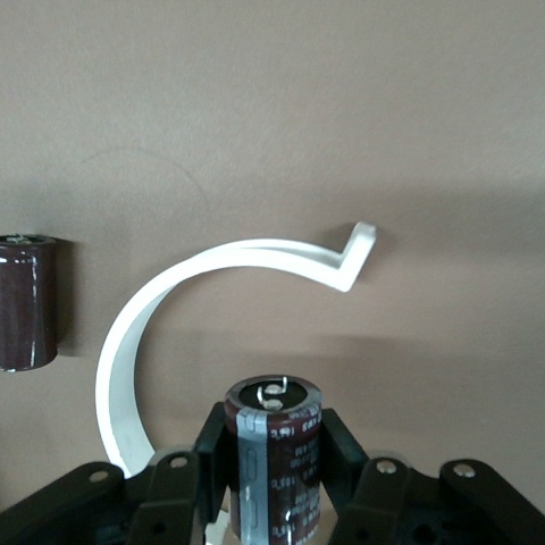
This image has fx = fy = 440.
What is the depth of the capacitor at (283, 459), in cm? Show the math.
Actual size ≈ 2.4 cm
Edge pixels: (237, 459), (318, 459)
Size in the image = 318 − 237 = 81 px
Distance = focal length × actual size ÷ size in the image = 440 × 2.4 ÷ 81 = 13.0 cm
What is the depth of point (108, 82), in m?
0.201
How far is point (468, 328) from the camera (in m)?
0.208
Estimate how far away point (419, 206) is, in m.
0.198
